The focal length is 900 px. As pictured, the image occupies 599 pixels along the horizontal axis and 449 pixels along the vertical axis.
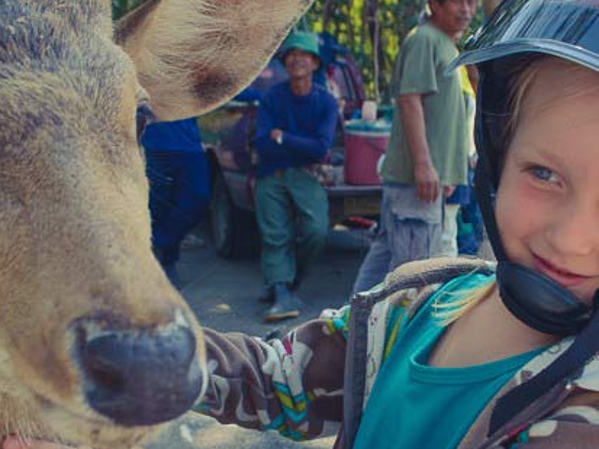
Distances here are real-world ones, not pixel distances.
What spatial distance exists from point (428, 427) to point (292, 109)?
6601mm

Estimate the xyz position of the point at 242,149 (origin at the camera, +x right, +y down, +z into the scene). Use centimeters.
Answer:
(-61, -81, 997)

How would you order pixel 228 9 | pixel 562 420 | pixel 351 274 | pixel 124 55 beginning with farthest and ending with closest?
1. pixel 351 274
2. pixel 228 9
3. pixel 124 55
4. pixel 562 420

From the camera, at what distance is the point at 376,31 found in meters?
22.4

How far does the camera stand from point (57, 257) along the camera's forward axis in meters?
1.39

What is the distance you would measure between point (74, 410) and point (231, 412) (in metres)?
0.83

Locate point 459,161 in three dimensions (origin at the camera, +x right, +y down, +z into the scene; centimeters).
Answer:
(116, -45, 657)

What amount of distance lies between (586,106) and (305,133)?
6652 mm

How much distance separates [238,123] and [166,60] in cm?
781

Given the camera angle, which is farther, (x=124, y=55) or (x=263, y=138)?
(x=263, y=138)

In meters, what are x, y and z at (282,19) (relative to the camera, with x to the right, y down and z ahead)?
(-0.04, -0.52, 2.34)

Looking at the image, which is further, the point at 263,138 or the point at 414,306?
the point at 263,138

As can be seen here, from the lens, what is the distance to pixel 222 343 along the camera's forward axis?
210 cm

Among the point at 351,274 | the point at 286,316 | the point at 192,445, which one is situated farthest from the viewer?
the point at 351,274

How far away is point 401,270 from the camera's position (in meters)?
2.21

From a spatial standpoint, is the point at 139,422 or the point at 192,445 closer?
the point at 139,422

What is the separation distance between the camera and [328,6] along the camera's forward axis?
2028 cm

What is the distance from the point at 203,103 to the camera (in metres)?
2.40

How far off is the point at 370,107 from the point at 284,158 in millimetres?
2269

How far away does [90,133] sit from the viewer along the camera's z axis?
5.35 ft

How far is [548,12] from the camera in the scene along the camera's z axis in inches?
66.9

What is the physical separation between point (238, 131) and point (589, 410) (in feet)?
28.9

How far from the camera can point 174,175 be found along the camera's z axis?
7.23m
